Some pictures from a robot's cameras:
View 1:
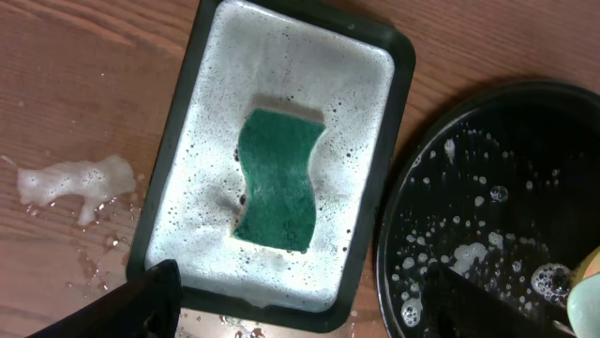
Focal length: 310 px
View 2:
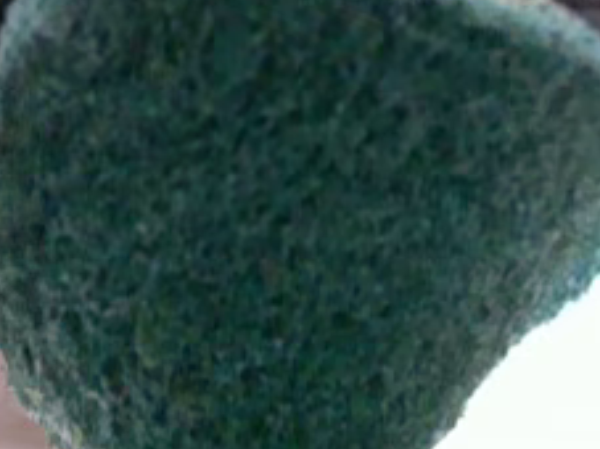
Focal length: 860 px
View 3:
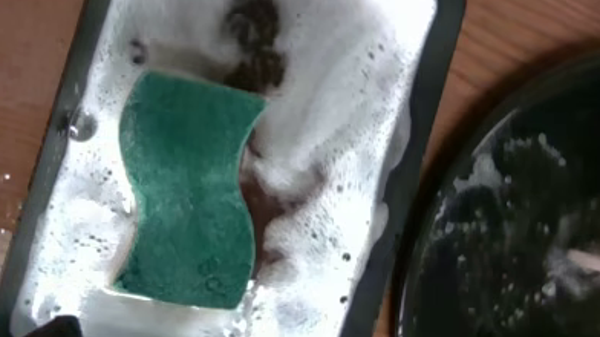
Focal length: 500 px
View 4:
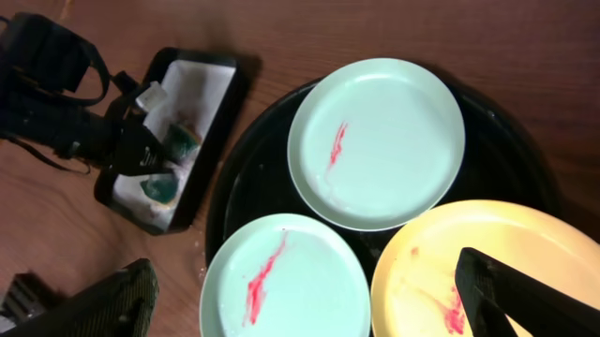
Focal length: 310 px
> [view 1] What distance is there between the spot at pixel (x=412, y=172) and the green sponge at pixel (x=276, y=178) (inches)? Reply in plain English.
Between the spot at pixel (x=412, y=172) and the green sponge at pixel (x=276, y=178), the distance is 5.4 inches.
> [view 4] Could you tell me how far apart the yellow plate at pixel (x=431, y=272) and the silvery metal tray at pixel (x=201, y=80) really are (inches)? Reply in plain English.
The distance from the yellow plate at pixel (x=431, y=272) to the silvery metal tray at pixel (x=201, y=80) is 16.3 inches.
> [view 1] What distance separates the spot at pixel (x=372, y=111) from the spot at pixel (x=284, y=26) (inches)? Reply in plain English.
The distance from the spot at pixel (x=372, y=111) to the spot at pixel (x=284, y=26) is 4.4 inches.
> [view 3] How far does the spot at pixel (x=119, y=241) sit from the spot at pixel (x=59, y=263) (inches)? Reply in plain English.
The segment joining the spot at pixel (x=59, y=263) and the spot at pixel (x=119, y=241) has a length of 1.3 inches.
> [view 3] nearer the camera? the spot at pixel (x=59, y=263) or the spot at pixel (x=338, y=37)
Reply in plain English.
For the spot at pixel (x=59, y=263) versus the spot at pixel (x=338, y=37), closer to the camera is the spot at pixel (x=59, y=263).
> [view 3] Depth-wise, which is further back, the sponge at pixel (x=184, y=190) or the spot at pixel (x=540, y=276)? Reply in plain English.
Of the two, the sponge at pixel (x=184, y=190) and the spot at pixel (x=540, y=276), the farther is the spot at pixel (x=540, y=276).
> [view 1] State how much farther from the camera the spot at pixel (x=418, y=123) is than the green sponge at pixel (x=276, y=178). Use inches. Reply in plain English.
The spot at pixel (x=418, y=123) is more remote from the camera than the green sponge at pixel (x=276, y=178) by 2.1 inches.
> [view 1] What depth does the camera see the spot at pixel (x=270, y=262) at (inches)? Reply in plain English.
As far as I can tell, the spot at pixel (x=270, y=262) is 10.8 inches from the camera.
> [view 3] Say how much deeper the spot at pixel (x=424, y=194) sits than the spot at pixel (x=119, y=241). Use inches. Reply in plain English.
The front-to-back separation from the spot at pixel (x=119, y=241) back to the spot at pixel (x=424, y=194) is 2.3 inches.
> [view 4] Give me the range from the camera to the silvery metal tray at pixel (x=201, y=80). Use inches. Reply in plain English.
The depth of the silvery metal tray at pixel (x=201, y=80) is 18.9 inches.
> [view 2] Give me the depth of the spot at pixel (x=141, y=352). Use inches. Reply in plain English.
From where the picture was taken, the spot at pixel (x=141, y=352) is about 2.8 inches away.
